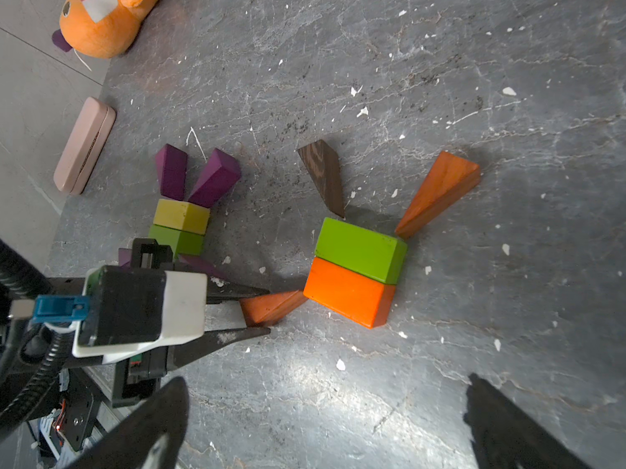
Tell me how far the end effector's fingertips are from the yellow brick at (184, 216). Answer in cm. Roughly is fine.
Answer:
27
How much lateral travel brings the tool tip in line with the orange brick at (348, 293), in cm? Roughly is fine.
Answer:
1 to the right
Could you estimate how far the green brick at (370, 253) is from the camera, in cm? Roughly is fine.
Answer:
19
Question for the scene: gripper goes 20 cm ahead in its facing direction — is the orange brick at (348, 293) still beyond it? Reply YES or NO.
Answer:
NO.
